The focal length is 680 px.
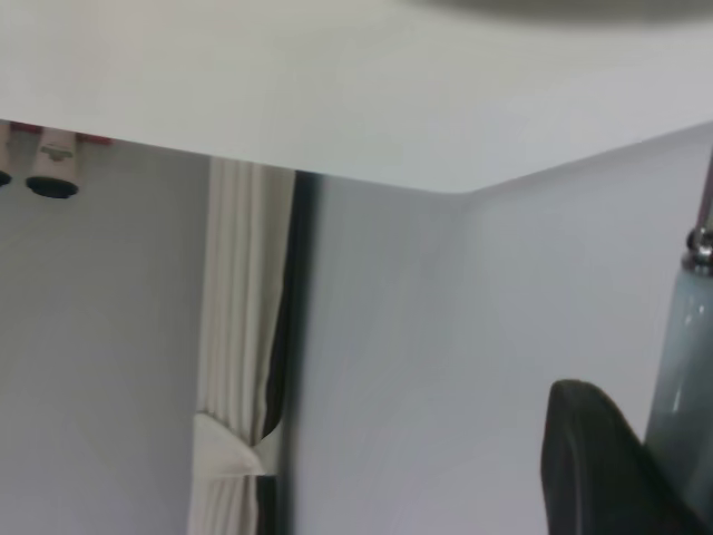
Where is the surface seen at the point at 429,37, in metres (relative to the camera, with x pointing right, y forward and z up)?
(0.031, 0.322, 0.112)

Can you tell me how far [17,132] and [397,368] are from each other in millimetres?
1157

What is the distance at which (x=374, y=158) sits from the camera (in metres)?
0.56

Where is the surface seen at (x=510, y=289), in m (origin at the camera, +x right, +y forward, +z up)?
(0.137, 0.637, -0.013)

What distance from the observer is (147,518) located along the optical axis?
5.440 ft

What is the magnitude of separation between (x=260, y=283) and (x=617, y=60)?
982 mm

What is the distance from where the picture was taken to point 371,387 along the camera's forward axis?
37.78 inches

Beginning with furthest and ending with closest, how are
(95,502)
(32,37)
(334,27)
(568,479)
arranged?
(95,502) → (32,37) → (334,27) → (568,479)

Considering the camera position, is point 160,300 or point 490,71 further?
point 160,300

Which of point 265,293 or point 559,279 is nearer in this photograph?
point 559,279

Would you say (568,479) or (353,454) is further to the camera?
(353,454)

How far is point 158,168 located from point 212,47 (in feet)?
4.64

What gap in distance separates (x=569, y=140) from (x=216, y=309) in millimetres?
996

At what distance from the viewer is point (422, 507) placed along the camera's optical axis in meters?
0.78

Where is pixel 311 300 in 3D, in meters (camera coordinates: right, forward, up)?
(-0.098, 1.264, -0.046)

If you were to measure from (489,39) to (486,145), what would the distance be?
0.18 meters

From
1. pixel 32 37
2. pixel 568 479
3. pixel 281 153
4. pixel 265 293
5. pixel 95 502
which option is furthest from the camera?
pixel 95 502

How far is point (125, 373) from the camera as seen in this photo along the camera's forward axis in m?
1.65

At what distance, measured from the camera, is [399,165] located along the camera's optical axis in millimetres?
588

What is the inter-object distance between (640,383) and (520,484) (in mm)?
174

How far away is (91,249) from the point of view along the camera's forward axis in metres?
1.63

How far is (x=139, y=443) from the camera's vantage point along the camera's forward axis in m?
1.66

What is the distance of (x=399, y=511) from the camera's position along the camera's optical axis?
844 millimetres
